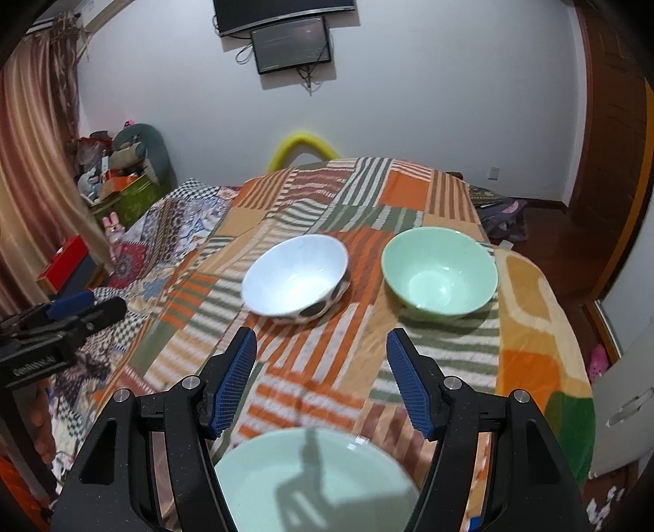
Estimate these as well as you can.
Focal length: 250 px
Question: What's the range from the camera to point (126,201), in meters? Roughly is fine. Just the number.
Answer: 1.12

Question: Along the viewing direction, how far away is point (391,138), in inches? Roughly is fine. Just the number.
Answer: 51

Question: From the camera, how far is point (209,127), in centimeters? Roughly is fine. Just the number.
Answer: 127

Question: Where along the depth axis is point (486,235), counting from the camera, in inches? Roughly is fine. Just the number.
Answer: 15

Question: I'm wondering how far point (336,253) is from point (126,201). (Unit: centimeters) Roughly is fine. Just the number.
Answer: 146

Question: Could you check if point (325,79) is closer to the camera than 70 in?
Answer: yes

